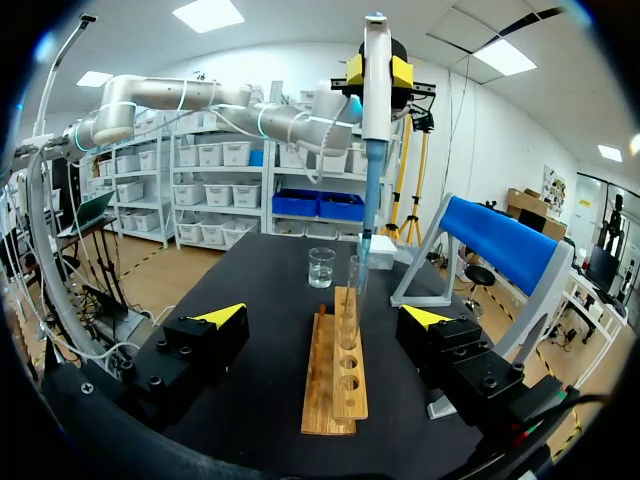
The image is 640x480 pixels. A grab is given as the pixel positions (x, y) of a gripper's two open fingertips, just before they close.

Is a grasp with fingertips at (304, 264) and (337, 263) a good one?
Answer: Yes

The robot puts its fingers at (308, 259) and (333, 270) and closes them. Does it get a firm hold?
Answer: Yes

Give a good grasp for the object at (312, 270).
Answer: [[304, 262], [337, 265]]

